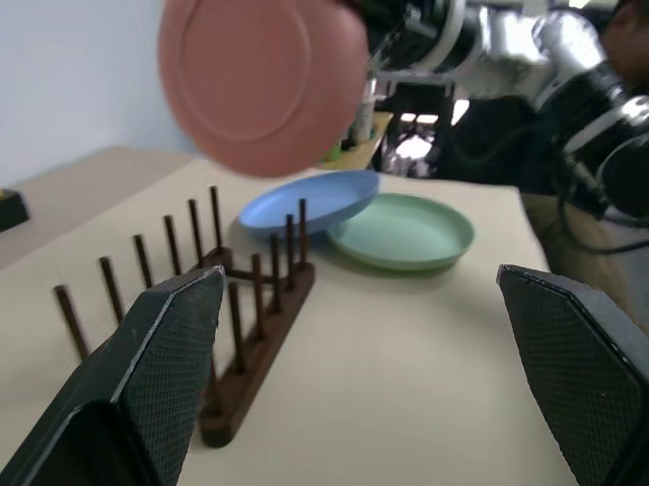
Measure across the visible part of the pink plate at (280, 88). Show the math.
True size: about 13.5 cm
Endpoints: (164, 88), (362, 88)
Size in pixels = 362 - 164 = 198 px
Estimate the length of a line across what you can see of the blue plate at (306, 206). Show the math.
True size: about 16.9 cm
Endpoints: (240, 221), (377, 190)
Size in pixels = sqrt((377 - 240)^2 + (221 - 190)^2) = 140 px
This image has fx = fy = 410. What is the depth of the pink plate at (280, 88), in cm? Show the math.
Distance from the camera = focal length * true size / size in pixels = 410 * 13.5 / 198 = 28.0 cm
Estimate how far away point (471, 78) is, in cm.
34.2
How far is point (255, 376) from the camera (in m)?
0.287
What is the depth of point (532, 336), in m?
0.087
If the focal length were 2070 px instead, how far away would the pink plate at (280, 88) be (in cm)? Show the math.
Distance from the camera = focal length * true size / size in pixels = 2070 * 13.5 / 198 = 141.1 cm
